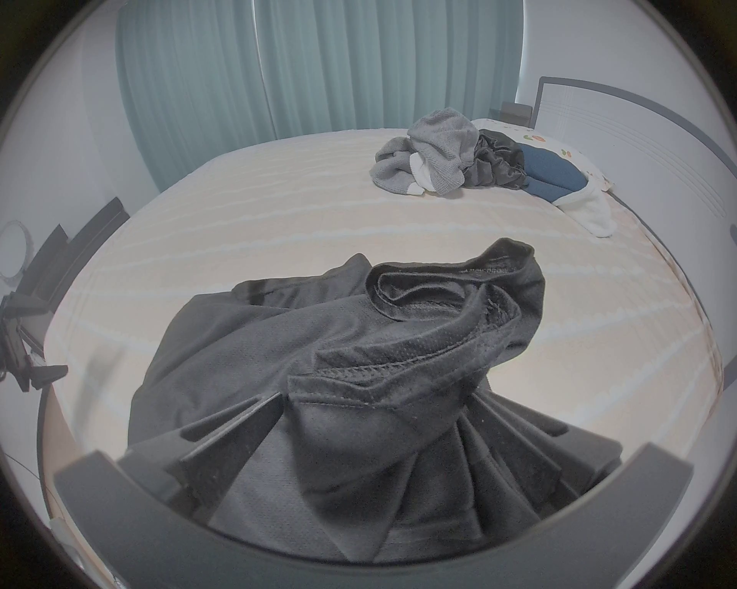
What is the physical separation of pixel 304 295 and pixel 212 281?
13.3 cm

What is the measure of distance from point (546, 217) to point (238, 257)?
1.570 feet

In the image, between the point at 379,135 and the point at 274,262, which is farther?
the point at 379,135

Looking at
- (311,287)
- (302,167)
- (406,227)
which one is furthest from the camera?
(302,167)

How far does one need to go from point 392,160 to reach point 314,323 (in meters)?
0.332

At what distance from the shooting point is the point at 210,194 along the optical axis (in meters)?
0.398

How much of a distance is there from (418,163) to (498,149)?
0.610ft

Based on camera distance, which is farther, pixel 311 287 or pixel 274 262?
pixel 274 262

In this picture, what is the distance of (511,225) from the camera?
0.782 feet

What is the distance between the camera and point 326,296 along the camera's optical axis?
0.524 feet

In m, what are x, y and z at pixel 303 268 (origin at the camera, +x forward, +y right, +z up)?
(0.197, -0.066, 0.027)

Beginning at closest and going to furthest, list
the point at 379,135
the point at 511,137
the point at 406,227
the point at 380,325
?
1. the point at 380,325
2. the point at 406,227
3. the point at 511,137
4. the point at 379,135

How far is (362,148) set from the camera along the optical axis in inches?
20.60

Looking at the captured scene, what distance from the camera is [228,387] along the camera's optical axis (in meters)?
0.101

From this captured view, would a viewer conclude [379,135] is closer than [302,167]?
No

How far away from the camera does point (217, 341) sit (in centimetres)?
12.1

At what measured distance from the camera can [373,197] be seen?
0.289 m

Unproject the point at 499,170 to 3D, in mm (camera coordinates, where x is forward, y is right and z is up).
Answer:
(301, 253, 241)

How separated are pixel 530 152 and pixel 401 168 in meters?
0.286

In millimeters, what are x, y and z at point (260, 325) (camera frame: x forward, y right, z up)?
(126, -74, -21)

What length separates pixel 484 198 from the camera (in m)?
0.288

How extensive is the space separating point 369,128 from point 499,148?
1.219m

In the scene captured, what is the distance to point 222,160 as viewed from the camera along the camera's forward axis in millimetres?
808
